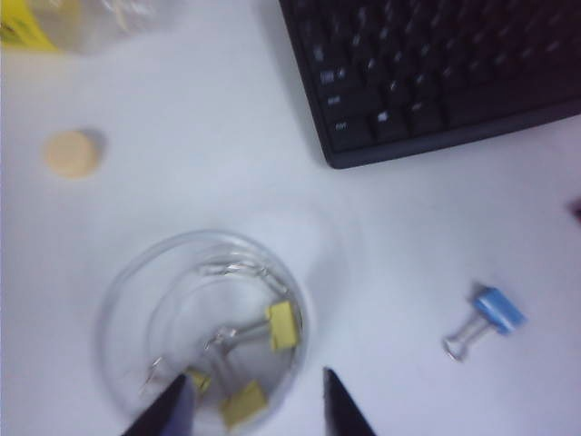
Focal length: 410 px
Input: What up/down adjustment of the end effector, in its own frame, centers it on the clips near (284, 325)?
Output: down 94 mm
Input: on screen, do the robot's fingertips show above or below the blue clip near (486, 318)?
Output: below
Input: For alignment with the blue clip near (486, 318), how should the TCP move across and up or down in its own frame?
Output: right 122 mm; down 95 mm
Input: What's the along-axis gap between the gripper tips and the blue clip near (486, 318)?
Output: 127 mm
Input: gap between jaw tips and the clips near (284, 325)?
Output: 150 mm
